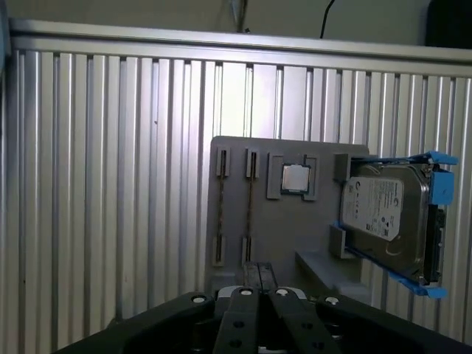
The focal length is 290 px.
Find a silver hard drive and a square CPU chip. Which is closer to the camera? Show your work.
Silver hard drive: at (383, 214), depth ≈ 28.5 cm
Square CPU chip: at (296, 178), depth ≈ 36.2 cm
Comparison: 28.5 < 36.2
Closer: silver hard drive
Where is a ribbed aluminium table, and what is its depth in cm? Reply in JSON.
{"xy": [110, 184], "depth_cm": 36.5}
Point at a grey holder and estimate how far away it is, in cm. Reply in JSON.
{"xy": [295, 228], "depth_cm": 37.7}
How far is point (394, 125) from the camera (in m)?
0.391
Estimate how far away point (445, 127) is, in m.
0.393
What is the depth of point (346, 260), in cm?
38.6
